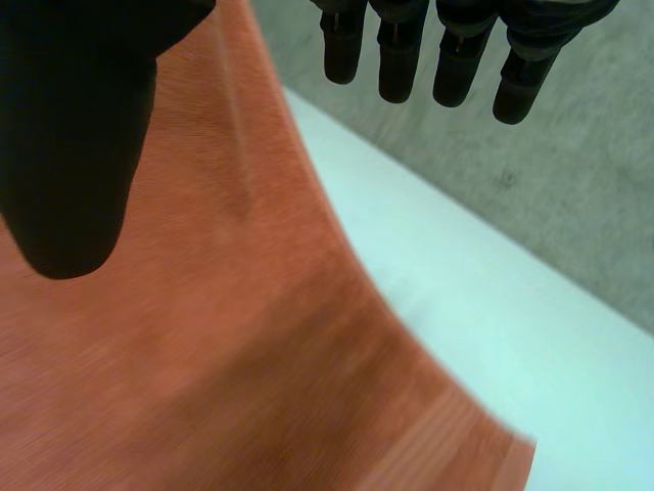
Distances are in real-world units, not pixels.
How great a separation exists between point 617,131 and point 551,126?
0.073 m

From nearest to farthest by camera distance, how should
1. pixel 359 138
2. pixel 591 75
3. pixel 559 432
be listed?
pixel 559 432, pixel 591 75, pixel 359 138

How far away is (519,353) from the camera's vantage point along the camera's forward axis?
0.390 m

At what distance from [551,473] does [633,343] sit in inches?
11.98

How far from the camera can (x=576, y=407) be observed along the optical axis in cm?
35.5

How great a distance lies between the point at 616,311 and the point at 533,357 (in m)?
0.260

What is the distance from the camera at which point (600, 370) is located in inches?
16.32

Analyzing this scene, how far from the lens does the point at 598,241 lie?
1.783ft

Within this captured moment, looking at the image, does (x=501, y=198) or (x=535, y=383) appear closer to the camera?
(x=535, y=383)

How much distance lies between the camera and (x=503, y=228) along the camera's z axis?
0.607m

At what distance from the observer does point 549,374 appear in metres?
0.377

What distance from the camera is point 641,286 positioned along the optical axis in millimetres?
532

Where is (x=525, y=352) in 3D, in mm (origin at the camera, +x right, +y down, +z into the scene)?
(199, 108, 393)

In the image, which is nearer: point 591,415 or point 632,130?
point 591,415

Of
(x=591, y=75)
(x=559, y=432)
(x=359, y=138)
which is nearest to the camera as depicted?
(x=559, y=432)

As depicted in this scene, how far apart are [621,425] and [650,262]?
26.2cm

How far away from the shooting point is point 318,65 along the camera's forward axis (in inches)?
28.23

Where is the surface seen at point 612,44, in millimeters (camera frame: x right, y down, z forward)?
(330, -225, 455)

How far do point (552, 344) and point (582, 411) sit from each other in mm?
79

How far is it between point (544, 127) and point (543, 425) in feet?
1.250

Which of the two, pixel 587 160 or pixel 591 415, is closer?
pixel 591 415

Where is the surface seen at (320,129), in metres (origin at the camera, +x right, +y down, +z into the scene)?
(-0.005, -0.186, 0.667)

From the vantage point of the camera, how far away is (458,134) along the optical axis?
1.975 feet
